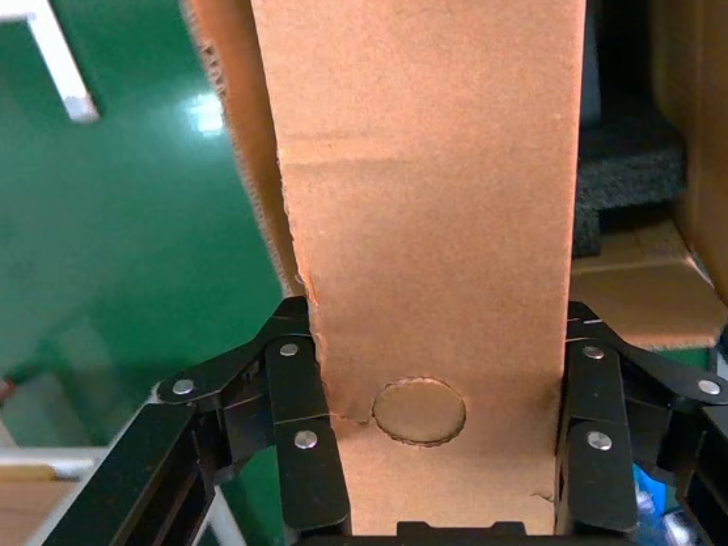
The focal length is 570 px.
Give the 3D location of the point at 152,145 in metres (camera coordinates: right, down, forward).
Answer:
(-0.372, -0.225, 1.014)

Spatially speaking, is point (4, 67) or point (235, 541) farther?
point (235, 541)

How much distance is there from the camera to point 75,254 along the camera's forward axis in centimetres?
120.4

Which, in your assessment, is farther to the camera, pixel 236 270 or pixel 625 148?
pixel 236 270

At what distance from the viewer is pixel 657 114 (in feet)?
1.575

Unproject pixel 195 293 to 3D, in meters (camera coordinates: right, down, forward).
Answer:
(-0.349, 0.043, 1.199)

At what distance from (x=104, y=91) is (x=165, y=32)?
6.63 inches

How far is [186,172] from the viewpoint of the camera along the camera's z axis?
103.1 cm

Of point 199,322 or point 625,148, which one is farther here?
point 199,322

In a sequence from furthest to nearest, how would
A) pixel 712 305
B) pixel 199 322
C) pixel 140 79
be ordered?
pixel 199 322, pixel 140 79, pixel 712 305

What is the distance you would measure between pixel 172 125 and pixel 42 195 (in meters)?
0.350

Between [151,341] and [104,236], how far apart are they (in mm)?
280

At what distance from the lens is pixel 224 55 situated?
29.3 centimetres

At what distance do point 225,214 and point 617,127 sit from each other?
2.457ft

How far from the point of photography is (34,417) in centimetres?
159.0

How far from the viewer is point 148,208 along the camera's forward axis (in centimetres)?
109.6

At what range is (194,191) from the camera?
1.052 m

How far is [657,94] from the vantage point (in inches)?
19.27

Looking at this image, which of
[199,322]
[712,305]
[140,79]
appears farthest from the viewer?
[199,322]

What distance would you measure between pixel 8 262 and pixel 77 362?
295mm

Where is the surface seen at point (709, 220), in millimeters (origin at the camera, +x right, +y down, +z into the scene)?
(252, -38, 404)

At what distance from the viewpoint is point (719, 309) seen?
39.1 cm

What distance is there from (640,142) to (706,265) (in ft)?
0.365
